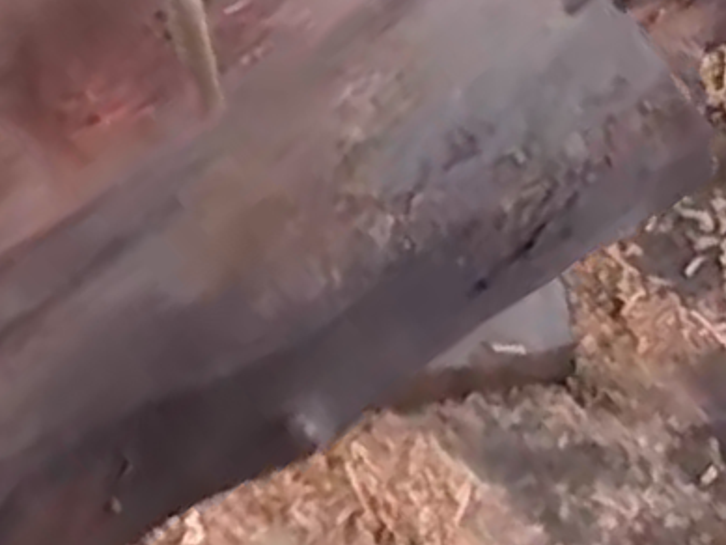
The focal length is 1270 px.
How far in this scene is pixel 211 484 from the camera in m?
0.87

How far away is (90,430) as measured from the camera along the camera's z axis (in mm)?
847

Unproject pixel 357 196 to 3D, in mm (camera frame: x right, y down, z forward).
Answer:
(-3, -51, 863)

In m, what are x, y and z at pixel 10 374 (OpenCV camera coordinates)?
(-0.227, 0.065, 0.851)

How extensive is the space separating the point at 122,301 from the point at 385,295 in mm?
171

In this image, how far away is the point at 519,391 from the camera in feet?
5.41

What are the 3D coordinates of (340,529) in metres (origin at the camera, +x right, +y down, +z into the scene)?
(-0.026, 0.322, 1.621)

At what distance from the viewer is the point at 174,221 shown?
860mm

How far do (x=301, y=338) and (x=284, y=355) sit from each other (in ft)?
0.05

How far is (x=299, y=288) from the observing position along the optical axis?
843mm

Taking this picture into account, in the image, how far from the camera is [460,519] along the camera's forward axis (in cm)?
159.5

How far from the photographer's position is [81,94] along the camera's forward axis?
1.87 meters

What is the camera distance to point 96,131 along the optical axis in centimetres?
184.8

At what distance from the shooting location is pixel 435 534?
159.5cm

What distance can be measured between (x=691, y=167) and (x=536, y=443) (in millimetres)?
830
